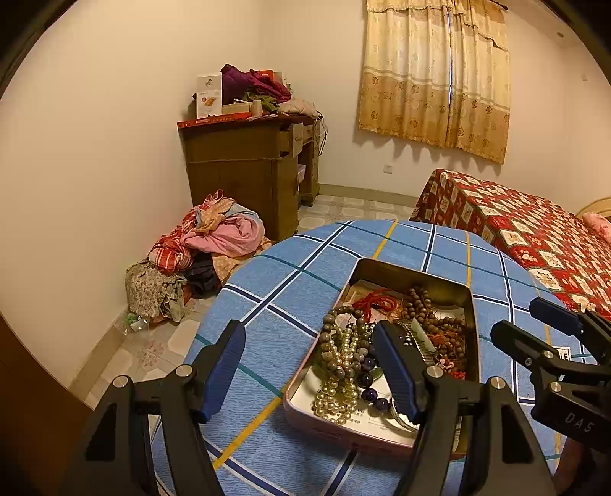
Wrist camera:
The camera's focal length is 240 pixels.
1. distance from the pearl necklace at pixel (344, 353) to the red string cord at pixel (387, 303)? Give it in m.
About 0.109 metres
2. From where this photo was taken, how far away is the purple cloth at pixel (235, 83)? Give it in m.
About 0.953 metres
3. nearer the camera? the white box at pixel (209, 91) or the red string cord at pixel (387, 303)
The red string cord
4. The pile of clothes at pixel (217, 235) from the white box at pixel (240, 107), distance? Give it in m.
About 0.712 metres
